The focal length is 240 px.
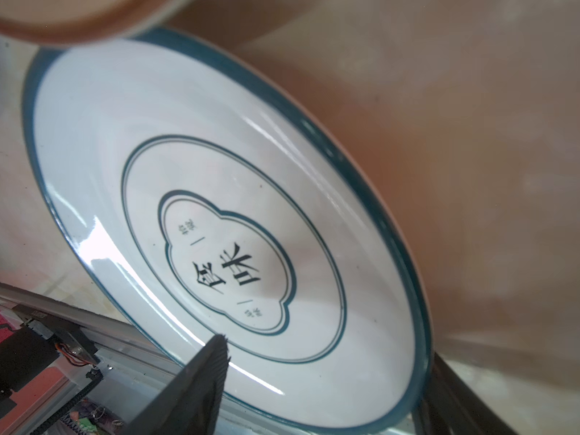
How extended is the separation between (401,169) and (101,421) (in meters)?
0.91

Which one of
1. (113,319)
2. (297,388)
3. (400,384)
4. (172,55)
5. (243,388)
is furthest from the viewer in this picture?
(113,319)

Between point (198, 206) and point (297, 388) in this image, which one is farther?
point (297, 388)

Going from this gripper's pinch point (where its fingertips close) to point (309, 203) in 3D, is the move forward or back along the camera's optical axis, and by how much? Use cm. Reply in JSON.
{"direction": "back", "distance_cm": 2.5}

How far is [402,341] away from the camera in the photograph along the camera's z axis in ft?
0.25

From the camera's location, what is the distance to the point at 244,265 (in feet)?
0.34

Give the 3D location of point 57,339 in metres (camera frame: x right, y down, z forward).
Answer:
(-0.322, 0.158, 0.382)

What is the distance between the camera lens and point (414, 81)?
50 mm

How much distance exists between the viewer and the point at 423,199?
6.3cm

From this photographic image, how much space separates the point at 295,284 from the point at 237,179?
0.04 metres

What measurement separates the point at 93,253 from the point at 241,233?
112 millimetres

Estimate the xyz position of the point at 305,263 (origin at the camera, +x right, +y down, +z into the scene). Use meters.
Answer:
(0.006, 0.015, 0.087)

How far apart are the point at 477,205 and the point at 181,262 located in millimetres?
125

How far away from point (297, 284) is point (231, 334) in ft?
0.21

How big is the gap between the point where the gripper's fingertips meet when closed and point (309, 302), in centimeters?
1.5

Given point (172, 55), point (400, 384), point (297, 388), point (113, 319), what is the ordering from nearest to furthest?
point (172, 55)
point (400, 384)
point (297, 388)
point (113, 319)

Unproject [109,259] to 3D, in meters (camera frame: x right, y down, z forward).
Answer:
(-0.103, 0.022, 0.153)

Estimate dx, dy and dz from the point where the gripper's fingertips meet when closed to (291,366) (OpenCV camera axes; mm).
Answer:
(-7, 22, 27)

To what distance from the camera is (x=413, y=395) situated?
82 millimetres

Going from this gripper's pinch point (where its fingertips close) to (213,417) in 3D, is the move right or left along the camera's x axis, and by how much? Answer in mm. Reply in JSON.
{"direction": "left", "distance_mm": 35}

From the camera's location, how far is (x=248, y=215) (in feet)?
0.29

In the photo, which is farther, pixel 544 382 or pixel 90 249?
pixel 90 249

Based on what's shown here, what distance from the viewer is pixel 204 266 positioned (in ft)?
0.39

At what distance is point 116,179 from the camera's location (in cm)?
11.3

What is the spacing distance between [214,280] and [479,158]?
113 mm

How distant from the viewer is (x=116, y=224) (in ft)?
0.44

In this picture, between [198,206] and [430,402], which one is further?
[198,206]
